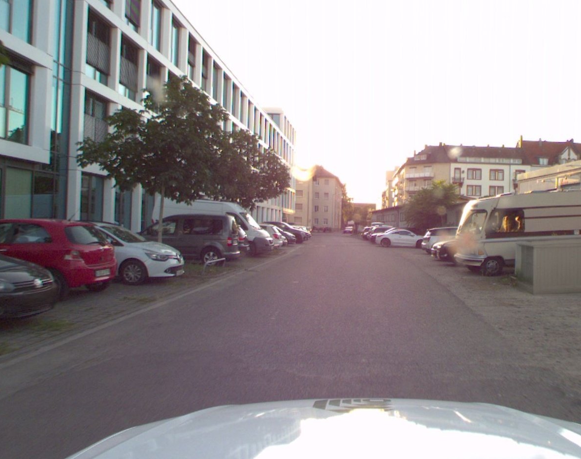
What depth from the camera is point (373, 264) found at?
18713mm

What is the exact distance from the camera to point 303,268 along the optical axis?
1715 cm

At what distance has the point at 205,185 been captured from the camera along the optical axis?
45.3ft

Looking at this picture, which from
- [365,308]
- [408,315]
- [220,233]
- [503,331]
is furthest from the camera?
[220,233]

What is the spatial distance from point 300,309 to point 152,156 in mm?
8506

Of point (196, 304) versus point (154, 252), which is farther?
point (154, 252)

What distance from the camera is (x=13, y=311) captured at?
696 centimetres

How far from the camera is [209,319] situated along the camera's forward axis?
26.8ft

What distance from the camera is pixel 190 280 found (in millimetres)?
13046

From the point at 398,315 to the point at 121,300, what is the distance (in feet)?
17.6

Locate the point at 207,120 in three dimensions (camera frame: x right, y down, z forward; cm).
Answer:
(-246, -331, 1494)

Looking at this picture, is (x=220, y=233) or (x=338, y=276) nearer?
(x=338, y=276)

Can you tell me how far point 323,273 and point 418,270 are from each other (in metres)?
3.41

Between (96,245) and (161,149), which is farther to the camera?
(161,149)

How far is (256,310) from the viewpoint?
8.97 meters

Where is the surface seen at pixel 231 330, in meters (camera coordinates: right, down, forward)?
(-0.82, 1.47, 7.23)

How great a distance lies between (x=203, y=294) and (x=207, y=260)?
603 centimetres

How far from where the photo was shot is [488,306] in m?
8.88

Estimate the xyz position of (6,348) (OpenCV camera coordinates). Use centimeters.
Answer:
(-327, 137, 608)

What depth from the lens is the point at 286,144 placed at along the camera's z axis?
70662 millimetres

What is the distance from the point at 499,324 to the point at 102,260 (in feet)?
24.9

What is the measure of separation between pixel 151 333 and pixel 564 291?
9349 millimetres

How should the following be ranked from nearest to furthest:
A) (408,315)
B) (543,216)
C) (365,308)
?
(408,315) < (365,308) < (543,216)
